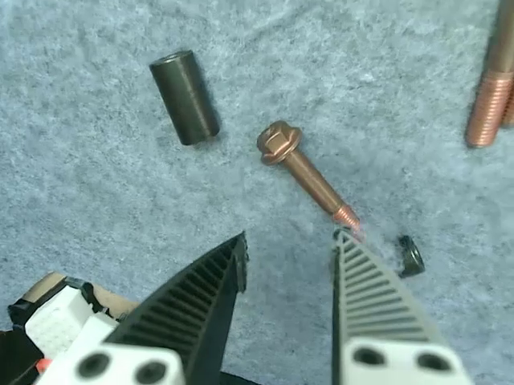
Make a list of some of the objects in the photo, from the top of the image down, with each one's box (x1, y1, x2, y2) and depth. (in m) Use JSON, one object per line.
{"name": "copper threaded rod", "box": [466, 0, 514, 147], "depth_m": 0.126}
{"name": "dark metal cylinder", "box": [149, 51, 219, 145], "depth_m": 0.137}
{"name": "copper threaded rod", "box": [503, 89, 514, 127], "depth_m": 0.133}
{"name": "copper flange bolt", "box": [257, 121, 360, 232], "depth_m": 0.145}
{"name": "small black metal part", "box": [398, 236, 426, 278], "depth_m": 0.164}
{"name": "brown cardboard box", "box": [22, 272, 139, 318], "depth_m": 0.243}
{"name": "white plastic part", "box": [25, 286, 93, 359], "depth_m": 0.241}
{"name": "white plastic part", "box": [341, 337, 473, 385], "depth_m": 0.071}
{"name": "white plastic part", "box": [36, 343, 186, 385], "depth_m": 0.073}

